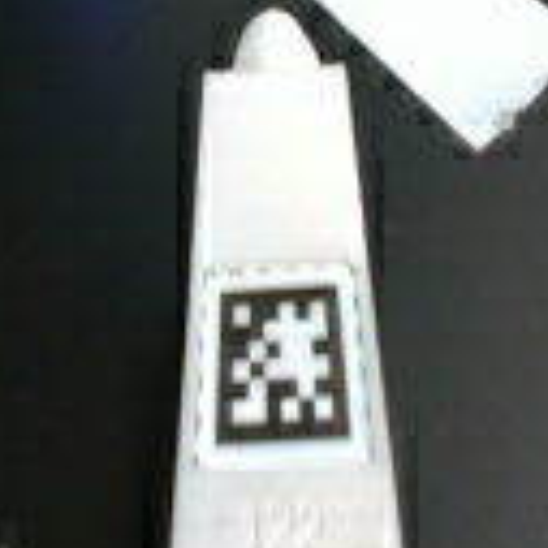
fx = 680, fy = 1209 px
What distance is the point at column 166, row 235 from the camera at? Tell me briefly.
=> 17.1 cm, roughly.
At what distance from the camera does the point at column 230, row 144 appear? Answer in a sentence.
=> The point at column 230, row 144 sits about 13.1 cm away.
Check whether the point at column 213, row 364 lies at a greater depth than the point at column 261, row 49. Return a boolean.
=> false
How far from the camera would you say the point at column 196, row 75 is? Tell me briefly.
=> Around 20.6 cm.
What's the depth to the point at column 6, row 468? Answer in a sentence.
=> It's 13.8 cm away.
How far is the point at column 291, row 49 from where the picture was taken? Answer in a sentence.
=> It's roughly 15.5 cm from the lens.
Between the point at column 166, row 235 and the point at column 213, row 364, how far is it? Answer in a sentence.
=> I'd say 7.1 cm.
